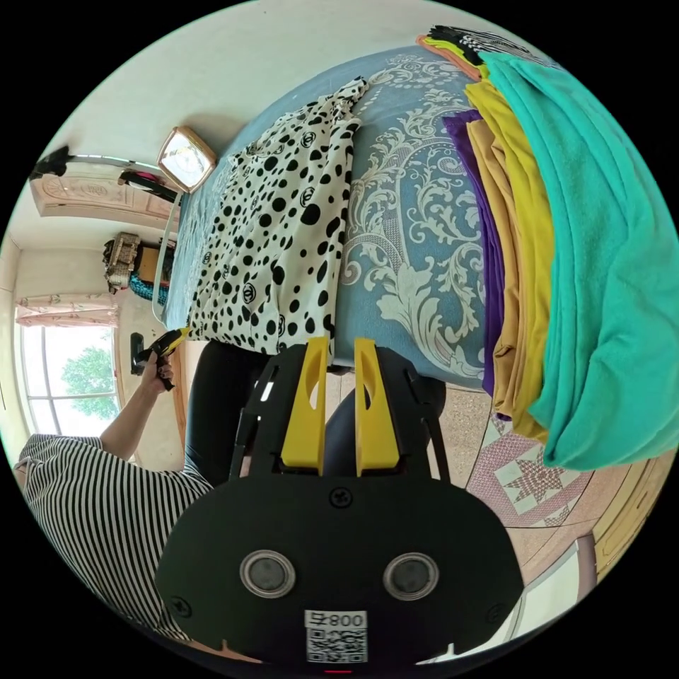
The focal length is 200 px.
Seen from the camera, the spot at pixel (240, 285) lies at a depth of 13.1 in.
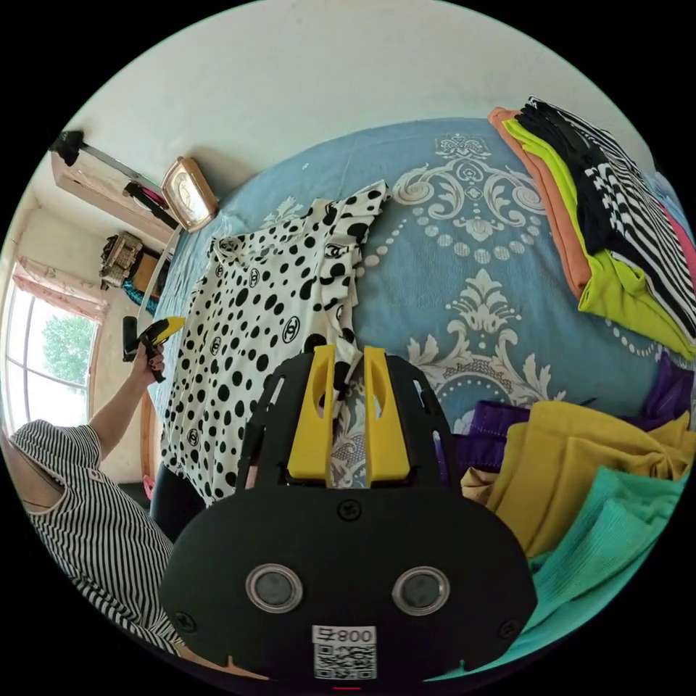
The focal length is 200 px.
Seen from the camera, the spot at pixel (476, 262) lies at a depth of 6.6 in.
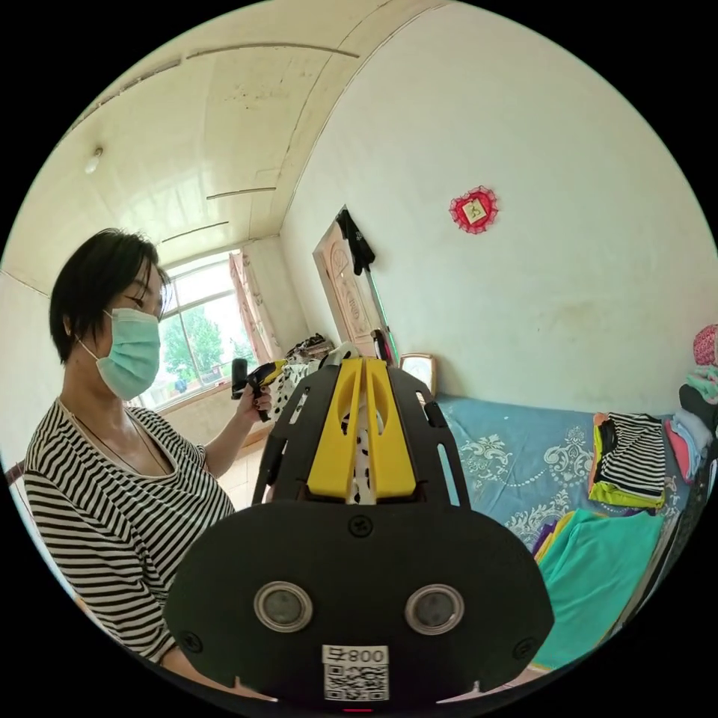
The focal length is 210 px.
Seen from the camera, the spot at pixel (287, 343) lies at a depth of 123.7 in.
